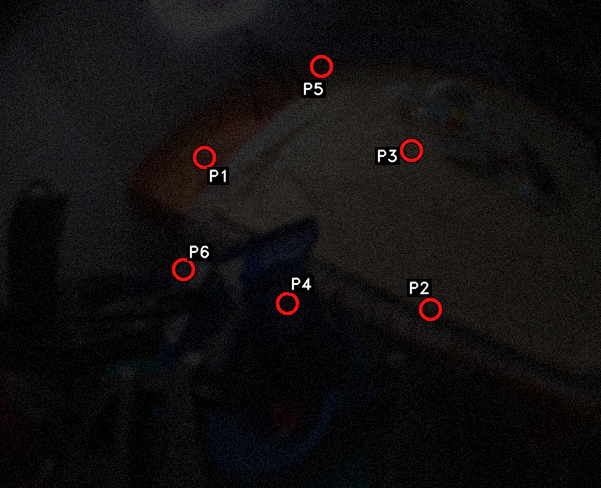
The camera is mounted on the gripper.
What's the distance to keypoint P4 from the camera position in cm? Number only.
10.4
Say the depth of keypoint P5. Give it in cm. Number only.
57.0
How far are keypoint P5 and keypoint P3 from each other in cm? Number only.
53.5
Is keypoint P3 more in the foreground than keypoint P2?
Nope.
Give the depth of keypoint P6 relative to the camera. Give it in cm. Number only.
19.8
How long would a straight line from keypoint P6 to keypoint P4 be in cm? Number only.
13.9
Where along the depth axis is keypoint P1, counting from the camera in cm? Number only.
43.1
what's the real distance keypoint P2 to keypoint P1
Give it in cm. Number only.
46.0
